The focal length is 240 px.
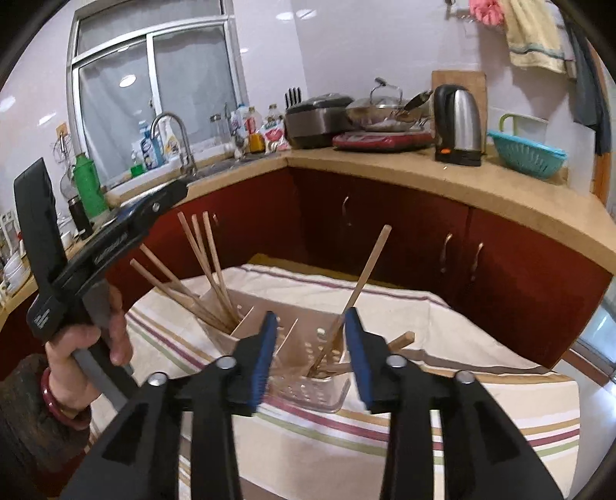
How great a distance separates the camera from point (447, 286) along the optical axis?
51.9 cm

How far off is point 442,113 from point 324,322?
0.57 meters

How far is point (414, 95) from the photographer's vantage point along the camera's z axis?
2.666 feet

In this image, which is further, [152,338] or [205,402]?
[152,338]

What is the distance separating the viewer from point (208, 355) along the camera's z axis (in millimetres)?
368

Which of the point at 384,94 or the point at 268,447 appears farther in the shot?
the point at 384,94

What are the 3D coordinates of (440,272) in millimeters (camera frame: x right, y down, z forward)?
(327, 32, 526)

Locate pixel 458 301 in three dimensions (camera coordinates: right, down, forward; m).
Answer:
(0.378, 0.107, 0.506)

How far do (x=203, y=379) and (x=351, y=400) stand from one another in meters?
0.27

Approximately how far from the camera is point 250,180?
84.1 centimetres

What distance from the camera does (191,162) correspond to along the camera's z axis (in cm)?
103.8

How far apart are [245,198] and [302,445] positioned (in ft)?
2.68

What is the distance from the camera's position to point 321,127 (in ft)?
2.88

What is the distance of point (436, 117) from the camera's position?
458 mm

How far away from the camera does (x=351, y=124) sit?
0.79 m

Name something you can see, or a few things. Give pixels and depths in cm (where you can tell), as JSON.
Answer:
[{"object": "tan L-shaped counter", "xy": [481, 192], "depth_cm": 34.7}, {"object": "striped cloth", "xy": [424, 319], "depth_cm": 38.0}, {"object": "kettle", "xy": [458, 123], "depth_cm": 43.7}, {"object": "wooden handle", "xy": [362, 277]}, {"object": "holder", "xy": [308, 389], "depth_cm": 23.3}]

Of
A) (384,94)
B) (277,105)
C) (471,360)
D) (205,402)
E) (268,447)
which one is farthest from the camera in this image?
(277,105)

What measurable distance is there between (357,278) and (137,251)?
0.74 meters
